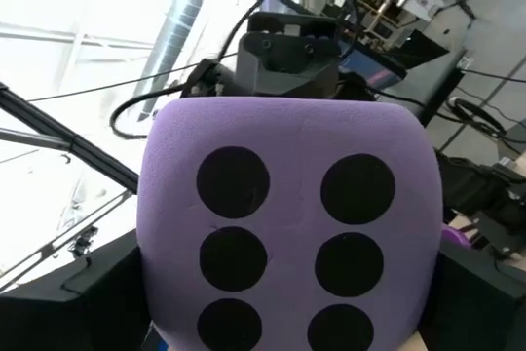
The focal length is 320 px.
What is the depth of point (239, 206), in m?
0.07
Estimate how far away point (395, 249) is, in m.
0.08
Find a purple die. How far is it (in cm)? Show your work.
Pixel: (289, 225)
Endpoints: (138, 224), (441, 224)
Span in the image = 441 - 138 = 303 px
Actual span ~ 7.4 cm
Distance = focal length * actual span / span in the image = 320 * 7.4 / 303 = 7.8 cm
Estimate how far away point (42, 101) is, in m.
2.64
